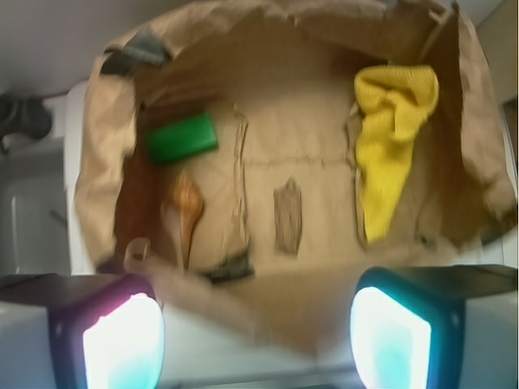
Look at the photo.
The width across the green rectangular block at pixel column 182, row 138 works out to 35 mm.
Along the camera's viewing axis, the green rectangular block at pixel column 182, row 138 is 242 mm out.
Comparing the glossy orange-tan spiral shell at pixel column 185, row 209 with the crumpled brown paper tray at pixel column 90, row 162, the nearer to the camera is the crumpled brown paper tray.
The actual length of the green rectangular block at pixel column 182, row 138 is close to 64 mm.
